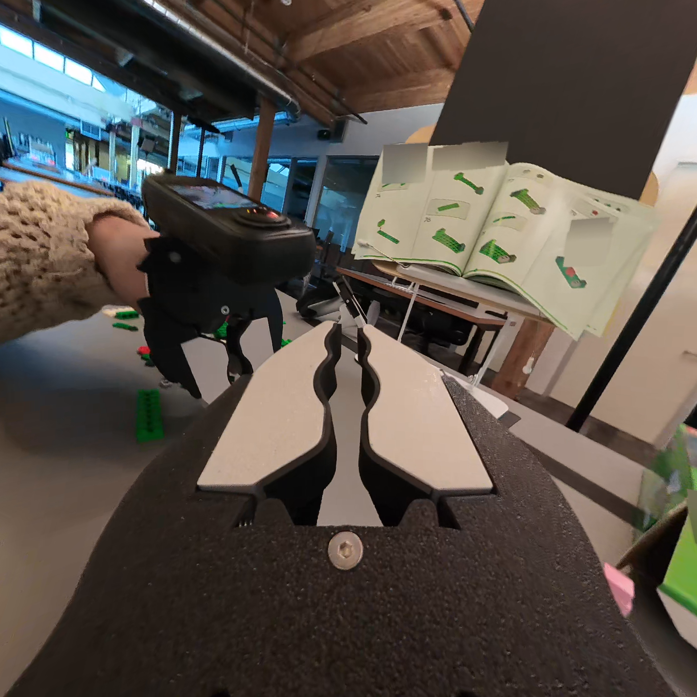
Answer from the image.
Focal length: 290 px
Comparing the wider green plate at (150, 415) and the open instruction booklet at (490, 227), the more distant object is the open instruction booklet.
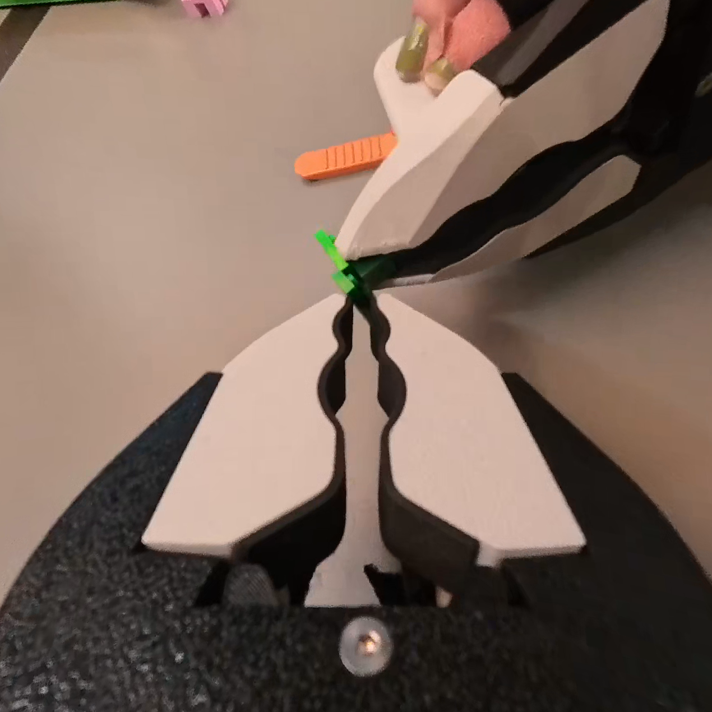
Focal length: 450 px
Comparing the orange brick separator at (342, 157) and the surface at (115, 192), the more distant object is the surface at (115, 192).
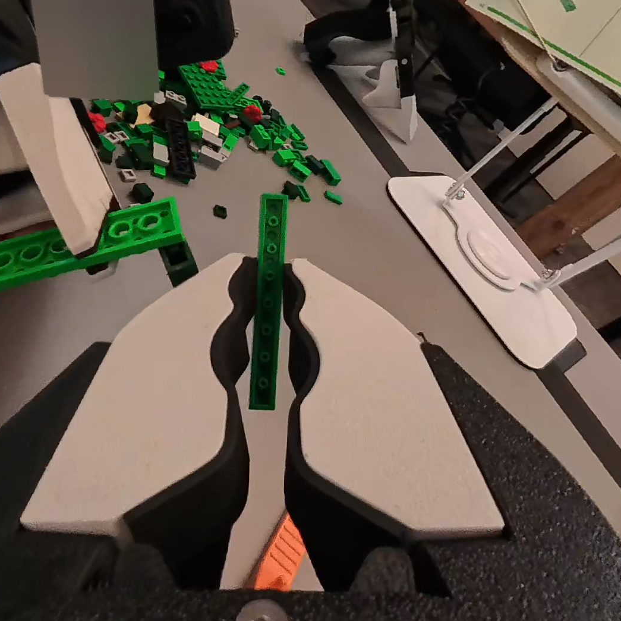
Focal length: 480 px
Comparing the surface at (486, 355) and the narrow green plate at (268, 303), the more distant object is the surface at (486, 355).
